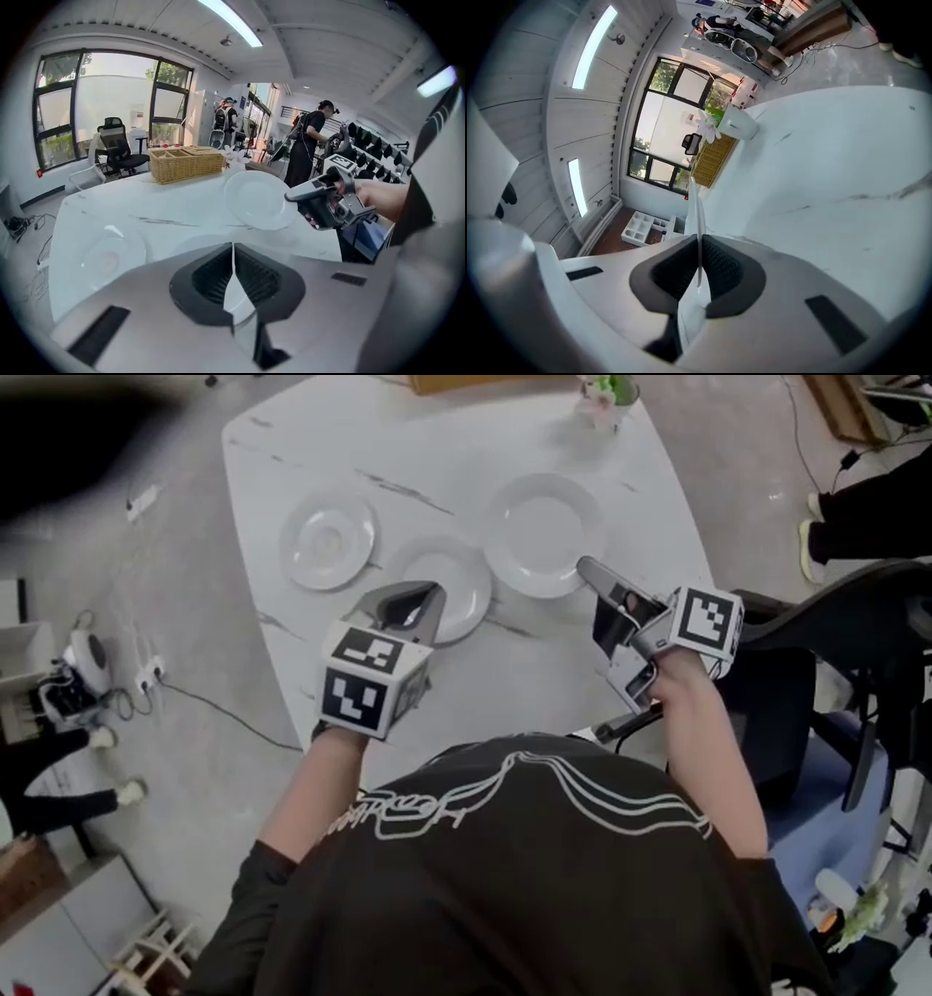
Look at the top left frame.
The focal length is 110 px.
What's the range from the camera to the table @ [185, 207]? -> 27.2cm
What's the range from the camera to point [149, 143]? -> 215.7cm
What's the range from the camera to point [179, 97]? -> 224.7cm
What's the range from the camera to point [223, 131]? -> 218.1cm
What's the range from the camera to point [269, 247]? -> 21.3cm
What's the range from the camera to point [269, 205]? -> 20.3cm
